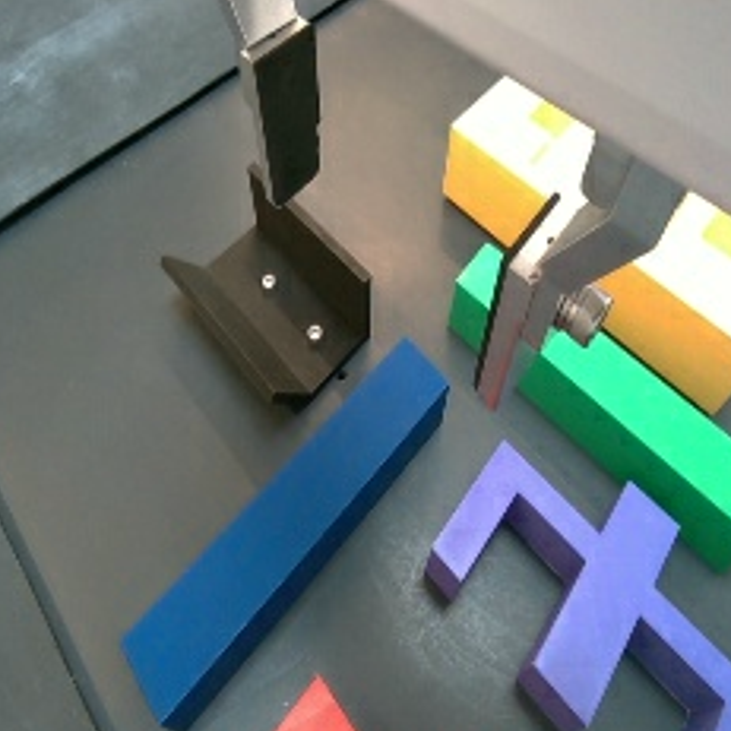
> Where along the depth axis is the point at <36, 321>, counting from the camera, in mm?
Its depth is about 355 mm.
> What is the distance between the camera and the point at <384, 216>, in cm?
The point at <384, 216> sits about 41 cm away.
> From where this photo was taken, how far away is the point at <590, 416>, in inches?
12 in, roughly.
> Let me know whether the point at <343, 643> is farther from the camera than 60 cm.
No
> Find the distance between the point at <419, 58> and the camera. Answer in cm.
I'd say 50 cm.
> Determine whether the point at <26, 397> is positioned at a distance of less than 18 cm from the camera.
No
